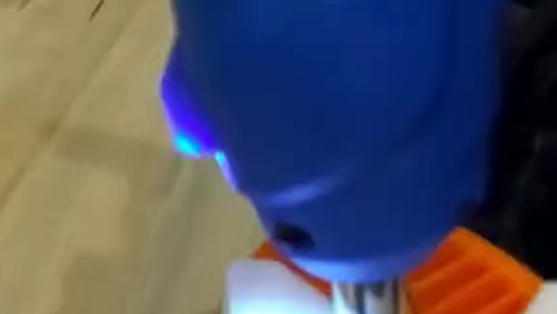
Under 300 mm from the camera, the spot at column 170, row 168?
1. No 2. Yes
1. No
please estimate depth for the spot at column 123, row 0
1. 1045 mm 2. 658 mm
2. 658 mm
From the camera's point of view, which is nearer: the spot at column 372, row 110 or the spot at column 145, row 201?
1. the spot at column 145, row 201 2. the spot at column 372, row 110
2. the spot at column 372, row 110
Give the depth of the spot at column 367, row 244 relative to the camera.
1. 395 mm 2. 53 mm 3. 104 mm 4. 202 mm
3. 104 mm
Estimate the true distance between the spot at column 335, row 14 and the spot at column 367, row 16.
4 mm
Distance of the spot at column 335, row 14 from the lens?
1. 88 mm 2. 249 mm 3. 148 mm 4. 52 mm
1. 88 mm
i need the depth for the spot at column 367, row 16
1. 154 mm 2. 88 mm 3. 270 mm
2. 88 mm
